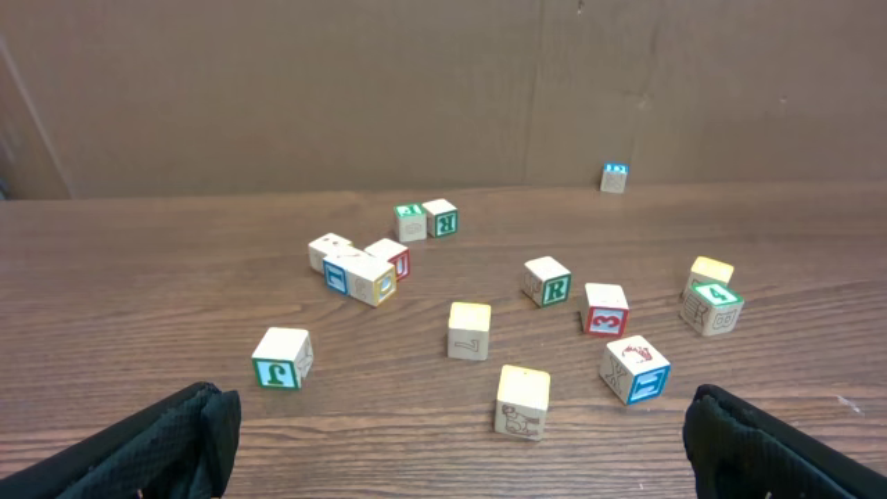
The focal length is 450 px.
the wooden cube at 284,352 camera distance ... 0.303 m
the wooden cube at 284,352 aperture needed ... 0.040 m
